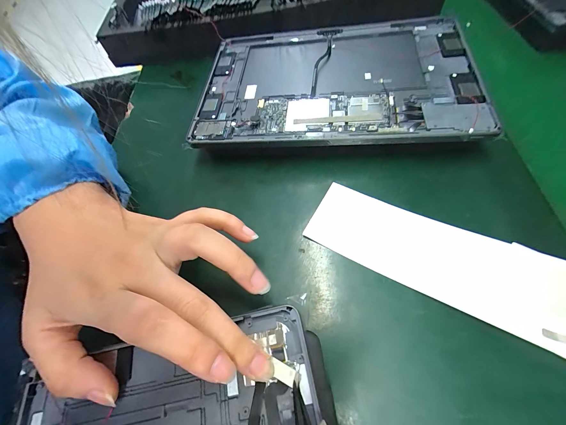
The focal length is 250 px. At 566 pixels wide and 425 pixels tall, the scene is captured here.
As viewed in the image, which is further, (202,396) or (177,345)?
(202,396)

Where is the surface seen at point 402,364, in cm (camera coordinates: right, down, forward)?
(7.3, 9.3, 15.6)

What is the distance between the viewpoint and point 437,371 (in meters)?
0.150

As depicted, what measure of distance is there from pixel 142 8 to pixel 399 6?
1.085ft

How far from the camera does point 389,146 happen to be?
20.6 centimetres

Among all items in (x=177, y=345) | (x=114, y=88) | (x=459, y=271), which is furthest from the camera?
(x=114, y=88)

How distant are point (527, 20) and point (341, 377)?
0.427 metres

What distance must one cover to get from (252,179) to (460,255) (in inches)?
7.06

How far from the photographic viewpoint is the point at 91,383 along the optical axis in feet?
0.440

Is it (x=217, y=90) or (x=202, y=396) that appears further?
(x=217, y=90)

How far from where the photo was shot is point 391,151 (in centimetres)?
20.9

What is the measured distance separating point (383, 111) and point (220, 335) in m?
0.212

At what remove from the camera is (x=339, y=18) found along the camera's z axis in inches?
11.59

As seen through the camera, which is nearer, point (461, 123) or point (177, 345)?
point (177, 345)

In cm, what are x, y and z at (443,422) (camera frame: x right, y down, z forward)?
(8.9, 11.7, 14.1)

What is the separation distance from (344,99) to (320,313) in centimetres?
18.3

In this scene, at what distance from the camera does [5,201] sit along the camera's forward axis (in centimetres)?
16.3

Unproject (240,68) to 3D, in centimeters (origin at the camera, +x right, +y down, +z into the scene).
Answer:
(-4.7, -16.0, 28.1)

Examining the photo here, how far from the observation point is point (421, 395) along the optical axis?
0.485 feet

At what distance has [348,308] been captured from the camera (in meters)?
0.174

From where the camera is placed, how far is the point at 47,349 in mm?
135

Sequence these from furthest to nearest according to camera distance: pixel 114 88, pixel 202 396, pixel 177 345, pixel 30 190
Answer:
pixel 114 88 → pixel 30 190 → pixel 202 396 → pixel 177 345

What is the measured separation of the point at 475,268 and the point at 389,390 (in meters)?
0.109
